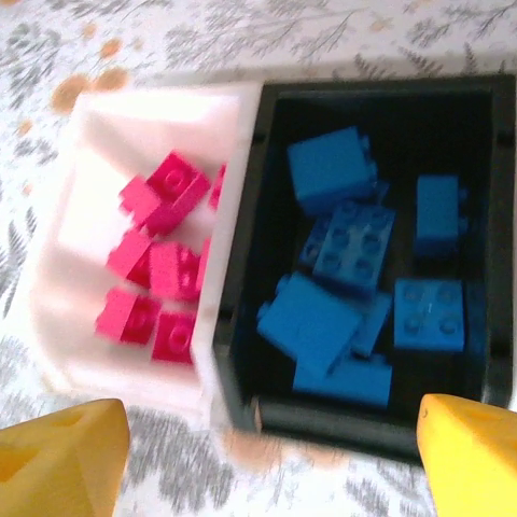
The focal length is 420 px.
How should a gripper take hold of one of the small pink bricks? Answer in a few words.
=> Gently, by two opposite sides
The pink bricks seen at (162, 269): how wide? No need to be exact.
=> 3cm.
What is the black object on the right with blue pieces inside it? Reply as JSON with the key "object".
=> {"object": "open box"}
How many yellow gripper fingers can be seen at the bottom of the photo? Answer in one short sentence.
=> There are two yellow gripper fingers.
